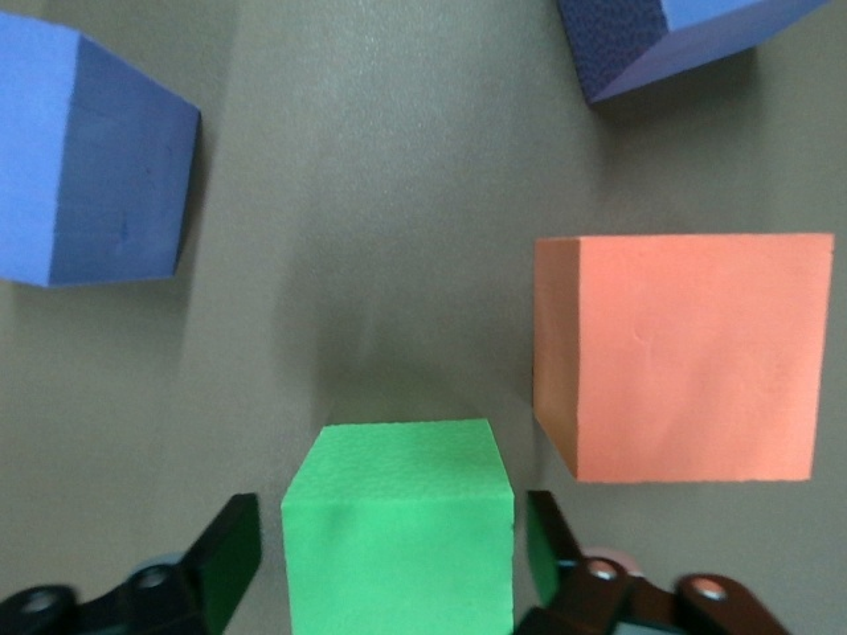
Give the pixel coordinates of the orange block. (Use "can't see it" if it's out of view.) (682, 359)
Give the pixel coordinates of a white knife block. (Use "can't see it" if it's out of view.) can't see it
Locate the green block and estimate the distance from the camera (centimetres). (Use "can't see it" if it's out of view.) (399, 531), 13 cm
